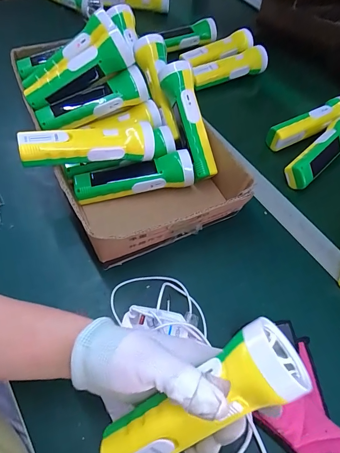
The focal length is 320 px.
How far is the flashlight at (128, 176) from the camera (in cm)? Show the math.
Edge pixels: (73, 187), (193, 167)
Physical size ~ 17.4 cm
Size in the image = sqrt((193 - 73)**2 + (187 - 167)**2) = 122 px
Distance = focal length * physical size / size in the image = 320 * 17.4 / 122 = 45.6 cm
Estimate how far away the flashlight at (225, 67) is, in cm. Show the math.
Edge pixels: (194, 81), (267, 56)
Physical size ~ 15.8 cm
Size in the image = sqrt((267 - 194)**2 + (81 - 56)**2) = 77 px
Distance = focal length * physical size / size in the image = 320 * 15.8 / 77 = 65.7 cm
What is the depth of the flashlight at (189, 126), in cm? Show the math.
Edge pixels: (172, 62), (202, 179)
Physical size ~ 17.9 cm
Size in the image = sqrt((202 - 172)**2 + (179 - 62)**2) = 121 px
Distance = focal length * physical size / size in the image = 320 * 17.9 / 121 = 47.3 cm
